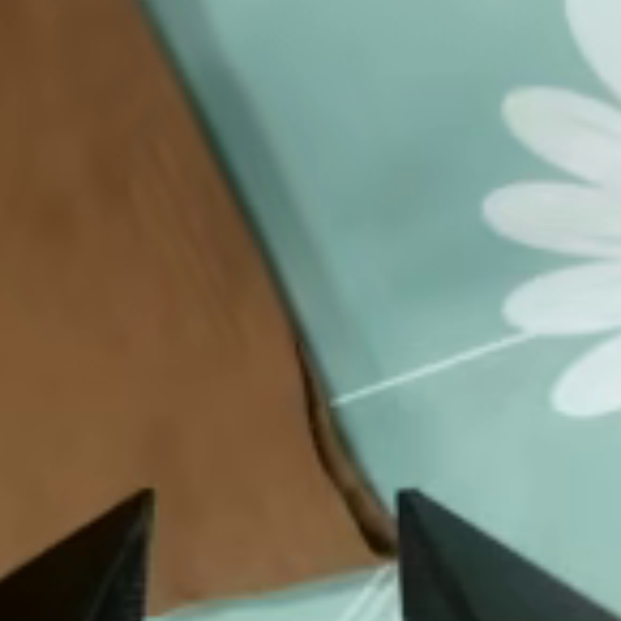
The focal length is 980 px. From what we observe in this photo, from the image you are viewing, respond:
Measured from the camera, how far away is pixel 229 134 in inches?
9.11

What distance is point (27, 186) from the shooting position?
248 mm

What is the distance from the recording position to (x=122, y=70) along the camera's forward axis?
229 millimetres

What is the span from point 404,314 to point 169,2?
0.091 meters

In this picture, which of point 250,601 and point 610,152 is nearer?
point 610,152

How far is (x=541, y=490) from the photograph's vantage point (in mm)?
221

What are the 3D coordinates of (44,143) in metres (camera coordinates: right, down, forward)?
(-0.066, -0.042, 0.243)

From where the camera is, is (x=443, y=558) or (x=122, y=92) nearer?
(x=443, y=558)

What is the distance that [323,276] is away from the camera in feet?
0.748

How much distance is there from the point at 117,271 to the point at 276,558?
3.38 inches

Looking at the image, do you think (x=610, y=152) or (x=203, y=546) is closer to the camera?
(x=610, y=152)

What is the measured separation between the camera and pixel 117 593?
6.26 inches

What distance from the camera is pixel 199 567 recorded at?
0.269m

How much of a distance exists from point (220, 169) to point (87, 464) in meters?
0.095

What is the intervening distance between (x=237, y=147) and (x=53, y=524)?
12.5 cm

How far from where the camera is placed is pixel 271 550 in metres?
0.256

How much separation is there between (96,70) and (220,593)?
0.469 feet

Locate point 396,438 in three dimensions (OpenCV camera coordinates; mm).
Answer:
(20, 31, 233)

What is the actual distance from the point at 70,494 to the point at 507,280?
0.462ft

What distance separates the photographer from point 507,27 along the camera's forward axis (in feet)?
0.647

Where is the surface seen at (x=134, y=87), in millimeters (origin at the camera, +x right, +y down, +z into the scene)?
(-41, -52, 229)
